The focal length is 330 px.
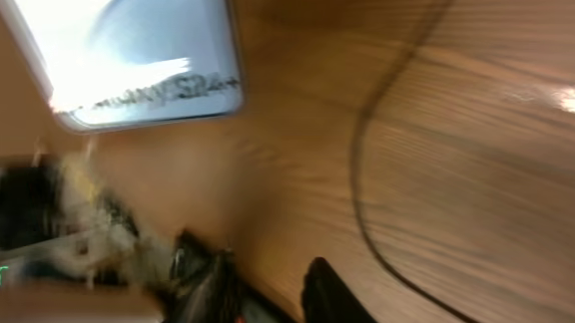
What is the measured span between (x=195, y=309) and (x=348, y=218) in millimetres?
326

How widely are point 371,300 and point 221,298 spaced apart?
0.34 m

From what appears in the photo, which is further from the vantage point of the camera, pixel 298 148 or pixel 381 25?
pixel 298 148

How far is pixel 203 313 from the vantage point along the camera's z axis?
62 mm

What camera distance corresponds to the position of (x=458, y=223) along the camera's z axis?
0.31 m

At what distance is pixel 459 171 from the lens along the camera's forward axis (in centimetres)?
30.1

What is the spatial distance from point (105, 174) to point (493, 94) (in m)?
0.78

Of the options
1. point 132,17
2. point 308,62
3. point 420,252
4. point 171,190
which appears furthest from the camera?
point 171,190

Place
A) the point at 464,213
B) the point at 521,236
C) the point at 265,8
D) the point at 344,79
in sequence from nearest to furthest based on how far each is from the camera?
the point at 521,236, the point at 464,213, the point at 344,79, the point at 265,8

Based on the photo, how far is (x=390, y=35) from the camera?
1.067ft

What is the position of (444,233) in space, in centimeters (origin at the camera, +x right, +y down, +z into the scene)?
(15.0, 6.9, 31.4)

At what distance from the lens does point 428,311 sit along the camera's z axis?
1.087 ft

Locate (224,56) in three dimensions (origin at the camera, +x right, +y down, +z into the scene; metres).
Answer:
(-0.025, -0.041, 0.126)

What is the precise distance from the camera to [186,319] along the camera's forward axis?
0.06m

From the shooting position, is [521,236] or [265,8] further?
[265,8]

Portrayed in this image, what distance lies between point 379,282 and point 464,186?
13.9 centimetres

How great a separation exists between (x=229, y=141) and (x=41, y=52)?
36.4cm

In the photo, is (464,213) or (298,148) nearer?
(464,213)

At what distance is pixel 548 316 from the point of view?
27.3 cm

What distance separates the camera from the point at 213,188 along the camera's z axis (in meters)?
0.52

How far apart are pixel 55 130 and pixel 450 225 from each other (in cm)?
83.5

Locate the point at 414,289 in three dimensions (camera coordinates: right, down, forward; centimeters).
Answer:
(13.0, 13.1, 33.7)

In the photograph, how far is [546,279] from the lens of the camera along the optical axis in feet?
0.89
